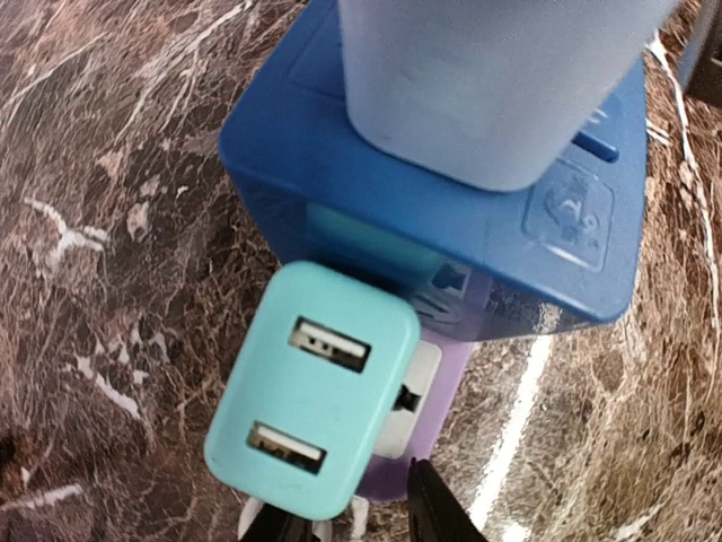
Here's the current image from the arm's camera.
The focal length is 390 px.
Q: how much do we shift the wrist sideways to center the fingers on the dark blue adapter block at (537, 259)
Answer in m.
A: 0.020 metres to the right, roughly.
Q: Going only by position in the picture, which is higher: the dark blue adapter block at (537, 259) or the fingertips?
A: The dark blue adapter block at (537, 259) is higher in the picture.
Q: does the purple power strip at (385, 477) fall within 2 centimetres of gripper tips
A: Yes
